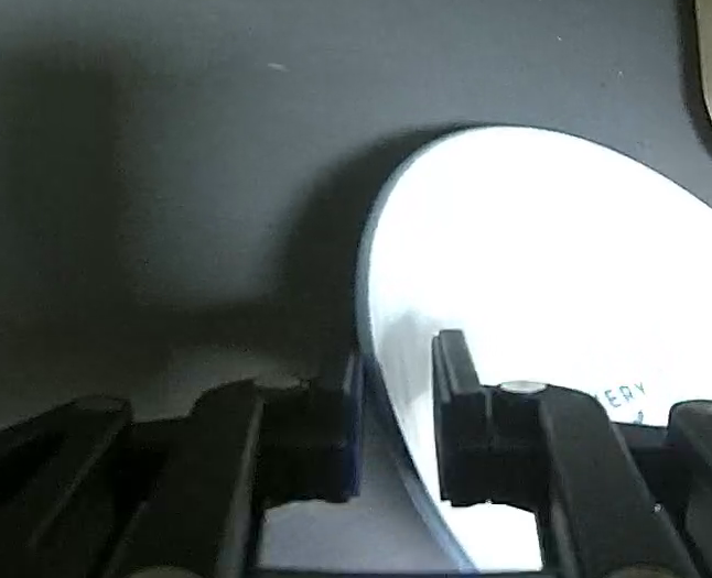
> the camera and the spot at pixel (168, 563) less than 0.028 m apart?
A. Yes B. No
B.
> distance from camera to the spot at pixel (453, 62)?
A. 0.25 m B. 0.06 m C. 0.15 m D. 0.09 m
A.
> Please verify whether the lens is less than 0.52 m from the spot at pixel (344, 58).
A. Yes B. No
A.
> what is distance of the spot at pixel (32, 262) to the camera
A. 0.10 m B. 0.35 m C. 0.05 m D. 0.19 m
D.
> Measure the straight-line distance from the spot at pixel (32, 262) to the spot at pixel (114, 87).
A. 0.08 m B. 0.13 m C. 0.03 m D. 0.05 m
D.
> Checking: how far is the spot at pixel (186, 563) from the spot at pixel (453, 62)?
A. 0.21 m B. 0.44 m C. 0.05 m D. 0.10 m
A.
